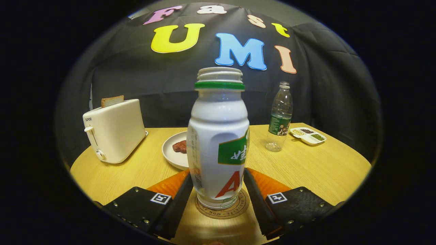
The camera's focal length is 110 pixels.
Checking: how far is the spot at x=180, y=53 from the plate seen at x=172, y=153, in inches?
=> 22.2 inches
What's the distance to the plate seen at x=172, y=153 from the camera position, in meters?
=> 0.272 meters
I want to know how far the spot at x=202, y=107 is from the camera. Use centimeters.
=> 8.1 centimeters
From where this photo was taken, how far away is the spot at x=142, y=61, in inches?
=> 15.4 inches
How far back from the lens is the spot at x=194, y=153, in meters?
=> 0.086 meters
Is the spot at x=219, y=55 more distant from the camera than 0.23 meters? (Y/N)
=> Y
